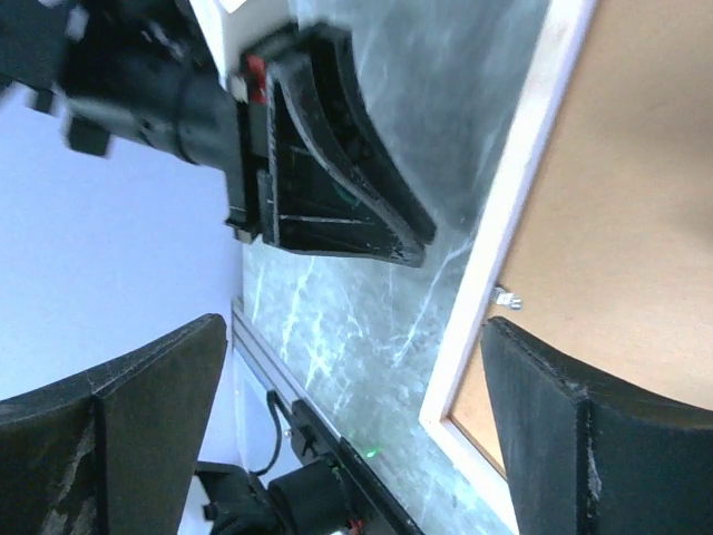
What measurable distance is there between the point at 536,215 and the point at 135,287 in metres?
0.482

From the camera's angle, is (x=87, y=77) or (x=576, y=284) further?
(x=87, y=77)

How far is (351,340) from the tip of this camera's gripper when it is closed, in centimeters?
26.1

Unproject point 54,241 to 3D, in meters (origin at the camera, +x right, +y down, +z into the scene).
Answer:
(-0.309, -0.027, 0.501)

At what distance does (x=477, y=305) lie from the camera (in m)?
0.259

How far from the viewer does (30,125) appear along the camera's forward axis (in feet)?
1.478

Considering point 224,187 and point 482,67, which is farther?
point 224,187

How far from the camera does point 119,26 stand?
0.245 metres

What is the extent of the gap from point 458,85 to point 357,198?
0.286 ft

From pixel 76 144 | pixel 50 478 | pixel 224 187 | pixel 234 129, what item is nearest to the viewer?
pixel 50 478

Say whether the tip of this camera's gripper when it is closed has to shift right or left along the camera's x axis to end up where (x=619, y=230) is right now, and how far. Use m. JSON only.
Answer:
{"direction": "right", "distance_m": 0.113}

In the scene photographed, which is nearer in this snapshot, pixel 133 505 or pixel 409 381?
pixel 133 505

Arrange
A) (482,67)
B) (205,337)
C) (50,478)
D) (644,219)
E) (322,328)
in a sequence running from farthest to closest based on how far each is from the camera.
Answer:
1. (322,328)
2. (482,67)
3. (644,219)
4. (205,337)
5. (50,478)

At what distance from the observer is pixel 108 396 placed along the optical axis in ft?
0.282

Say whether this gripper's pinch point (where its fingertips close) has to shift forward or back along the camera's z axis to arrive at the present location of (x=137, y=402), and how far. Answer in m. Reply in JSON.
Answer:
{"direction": "back", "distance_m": 0.054}

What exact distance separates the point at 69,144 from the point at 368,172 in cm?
17.1

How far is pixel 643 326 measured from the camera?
19.8 cm

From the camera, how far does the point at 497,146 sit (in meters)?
0.248

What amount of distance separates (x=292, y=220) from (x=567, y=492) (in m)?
0.194

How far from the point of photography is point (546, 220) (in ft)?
0.754

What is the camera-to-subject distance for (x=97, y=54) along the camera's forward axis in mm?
244

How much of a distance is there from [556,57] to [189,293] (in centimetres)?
51.8

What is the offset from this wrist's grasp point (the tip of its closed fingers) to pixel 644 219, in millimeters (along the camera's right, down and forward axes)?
(118, -38, 42)

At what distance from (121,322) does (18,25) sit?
0.425 meters

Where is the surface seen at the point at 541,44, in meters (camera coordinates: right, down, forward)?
(0.081, -0.098, 0.207)

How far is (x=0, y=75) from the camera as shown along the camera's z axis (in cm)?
21.5

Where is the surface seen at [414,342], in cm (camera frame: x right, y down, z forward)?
(4.1, 5.2, 33.4)
